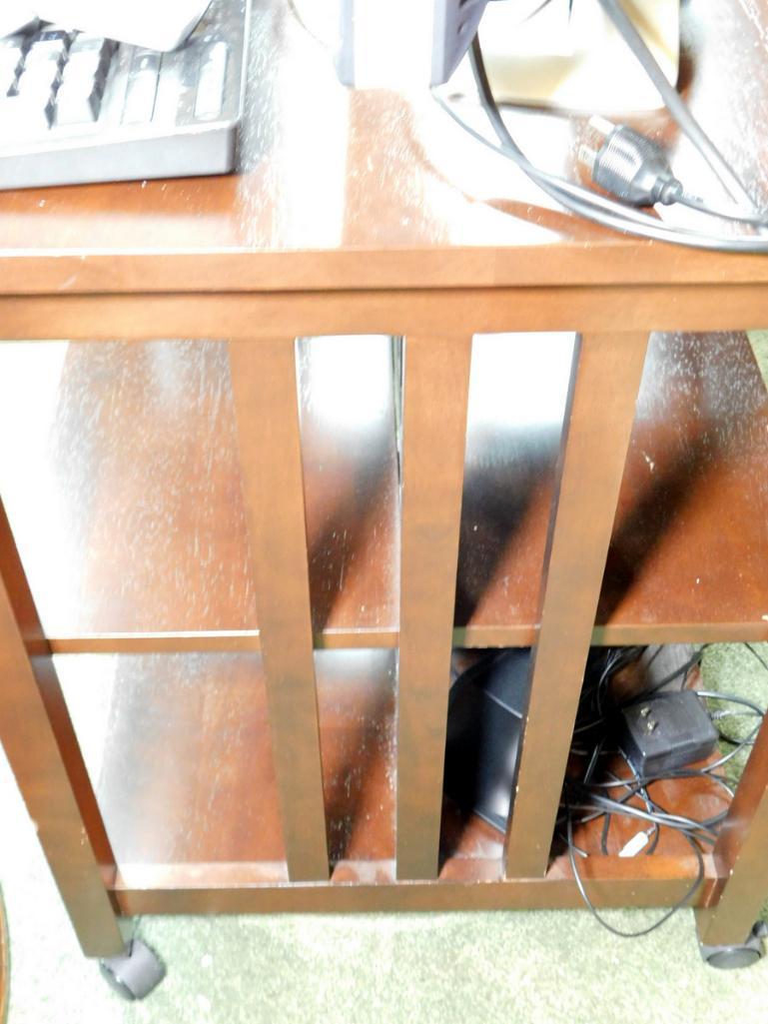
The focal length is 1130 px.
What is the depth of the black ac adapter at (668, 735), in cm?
91.7
